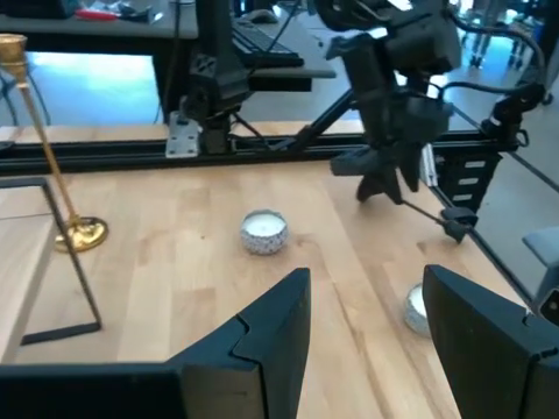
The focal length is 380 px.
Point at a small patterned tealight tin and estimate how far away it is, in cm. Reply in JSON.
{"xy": [264, 233], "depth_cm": 48.4}
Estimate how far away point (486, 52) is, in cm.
473.2
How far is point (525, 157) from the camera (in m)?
2.868
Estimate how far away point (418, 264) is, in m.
0.513
